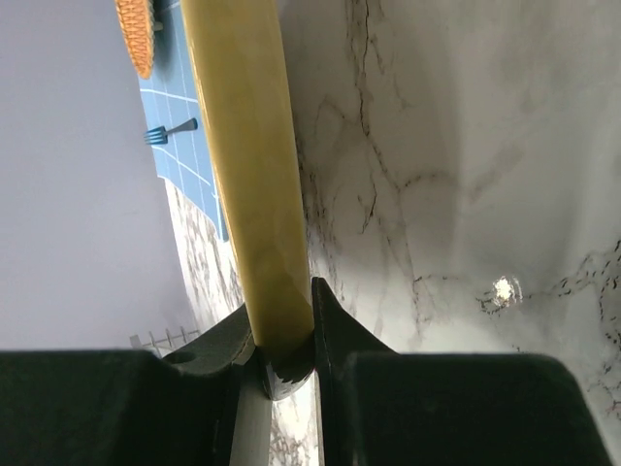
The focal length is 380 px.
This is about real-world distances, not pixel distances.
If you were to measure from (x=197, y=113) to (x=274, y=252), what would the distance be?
0.328 m

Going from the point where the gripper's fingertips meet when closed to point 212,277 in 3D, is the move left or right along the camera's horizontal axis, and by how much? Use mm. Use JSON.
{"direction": "left", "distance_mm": 124}

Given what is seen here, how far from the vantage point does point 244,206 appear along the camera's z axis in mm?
76

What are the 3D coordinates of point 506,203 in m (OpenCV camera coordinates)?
(0.063, -0.011, 0.122)

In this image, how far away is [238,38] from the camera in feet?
0.208

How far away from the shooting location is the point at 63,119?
542 mm

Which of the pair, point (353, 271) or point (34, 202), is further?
point (34, 202)

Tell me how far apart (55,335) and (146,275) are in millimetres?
173

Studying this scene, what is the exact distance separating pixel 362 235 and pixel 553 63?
0.111 metres

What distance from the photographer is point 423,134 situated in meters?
0.143

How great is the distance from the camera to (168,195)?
62.5 cm

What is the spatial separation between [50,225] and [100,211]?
7.2 centimetres

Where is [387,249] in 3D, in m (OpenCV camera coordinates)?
(0.035, 0.005, 0.179)

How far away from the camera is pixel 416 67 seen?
138mm

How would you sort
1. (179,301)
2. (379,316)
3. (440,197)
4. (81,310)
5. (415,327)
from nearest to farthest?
(440,197) → (415,327) → (379,316) → (81,310) → (179,301)

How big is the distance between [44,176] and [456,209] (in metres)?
0.616

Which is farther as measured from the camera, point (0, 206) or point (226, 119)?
point (0, 206)

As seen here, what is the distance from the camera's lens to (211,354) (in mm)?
75

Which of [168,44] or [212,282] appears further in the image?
[212,282]

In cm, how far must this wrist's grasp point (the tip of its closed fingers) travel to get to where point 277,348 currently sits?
5.4

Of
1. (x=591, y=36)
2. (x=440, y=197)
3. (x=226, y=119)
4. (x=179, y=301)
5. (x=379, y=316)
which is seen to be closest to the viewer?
(x=226, y=119)

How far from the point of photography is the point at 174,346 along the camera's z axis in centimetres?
69.2

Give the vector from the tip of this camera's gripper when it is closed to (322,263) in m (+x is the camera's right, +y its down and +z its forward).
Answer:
(0.012, -0.003, 0.087)

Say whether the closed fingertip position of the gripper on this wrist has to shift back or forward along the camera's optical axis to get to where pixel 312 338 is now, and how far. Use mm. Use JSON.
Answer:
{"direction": "back", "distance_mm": 51}

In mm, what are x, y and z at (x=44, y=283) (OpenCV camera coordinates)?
(-431, 74, 603)

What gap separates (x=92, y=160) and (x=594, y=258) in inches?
25.43

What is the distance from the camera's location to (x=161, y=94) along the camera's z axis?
478 mm
